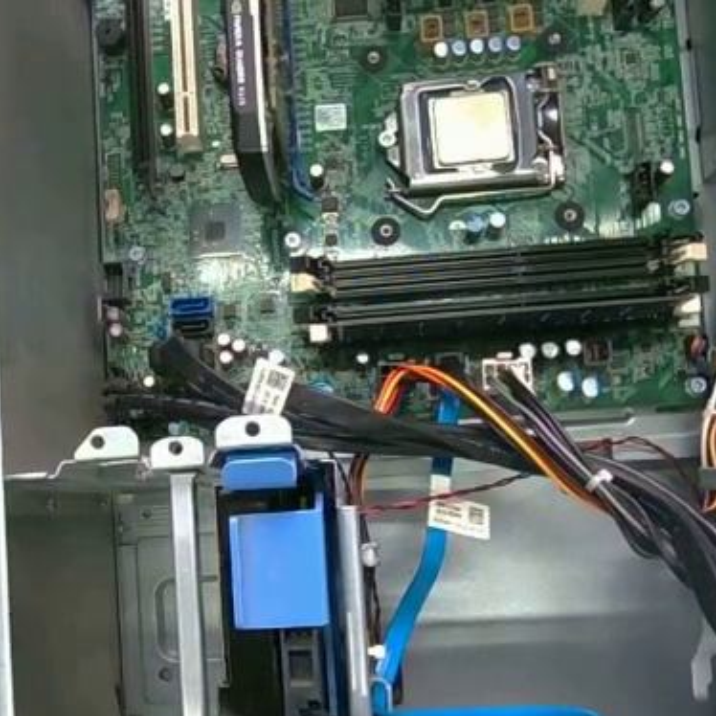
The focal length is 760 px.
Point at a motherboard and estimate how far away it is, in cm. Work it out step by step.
Location: (357, 186)
Endpoints: (104, 205), (693, 205)
Size in pixels = 693 - 104 = 589 px
Real size ≈ 24.2 cm
Distance from the camera = focal length * real size / size in pixels = 760 * 24.2 / 589 = 31.2 cm
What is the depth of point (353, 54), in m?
0.320
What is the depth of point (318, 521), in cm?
17.2
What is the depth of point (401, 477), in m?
0.322
